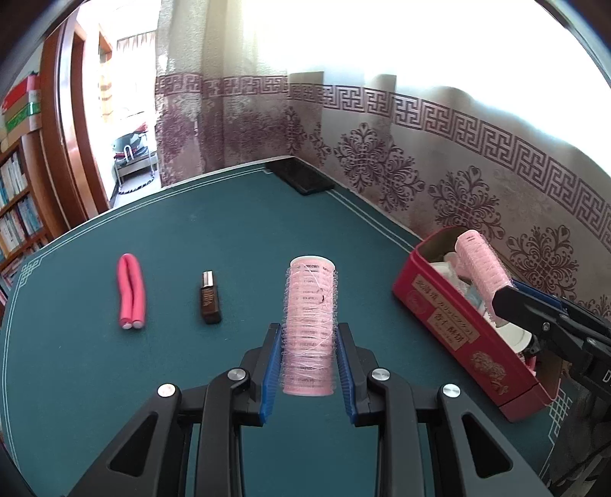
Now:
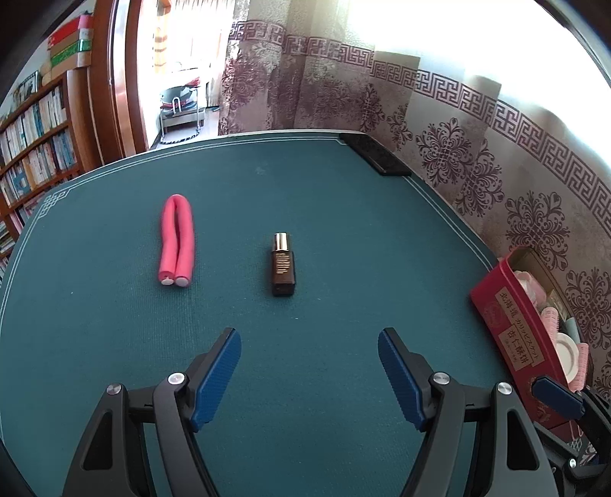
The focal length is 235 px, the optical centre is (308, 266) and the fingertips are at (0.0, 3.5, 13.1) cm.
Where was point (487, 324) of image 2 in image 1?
[413, 311]
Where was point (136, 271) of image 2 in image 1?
[106, 321]
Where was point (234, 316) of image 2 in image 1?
[180, 345]
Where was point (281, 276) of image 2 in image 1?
[207, 308]
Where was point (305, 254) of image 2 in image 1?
[232, 283]
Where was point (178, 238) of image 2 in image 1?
[131, 290]
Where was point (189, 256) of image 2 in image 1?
[141, 303]
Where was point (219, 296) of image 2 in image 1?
[167, 331]
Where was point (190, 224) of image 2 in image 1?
[139, 277]
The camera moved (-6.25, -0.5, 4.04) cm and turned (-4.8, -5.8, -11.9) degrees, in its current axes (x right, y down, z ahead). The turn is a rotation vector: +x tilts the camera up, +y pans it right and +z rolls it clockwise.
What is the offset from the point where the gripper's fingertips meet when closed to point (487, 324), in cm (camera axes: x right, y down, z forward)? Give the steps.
In image 1: (413, 311)
Lens distortion: too large to triangulate
Depth ~ 19.8 cm
Right of the camera ~ 19.6 cm
Down from the camera ~ 6.3 cm
From the fingertips = (right, down, depth) - fingertips = (19.6, 6.3, 19.8) - (0.0, 3.5, 13.1) = (19.6, 2.8, 6.7) cm
Would closing now pinch that exact spot? no
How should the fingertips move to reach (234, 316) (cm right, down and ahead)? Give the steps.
In image 1: (180, 345)
Lens distortion: too large to triangulate
Depth ~ 18.5 cm
Right of the camera ~ -6.2 cm
Down from the camera ~ 4.1 cm
From the fingertips = (right, down, depth) - fingertips = (-6.2, 4.1, 18.5) - (0.0, 3.5, 13.1) = (-6.2, 0.6, 5.4) cm
Would closing now pinch that exact spot? no
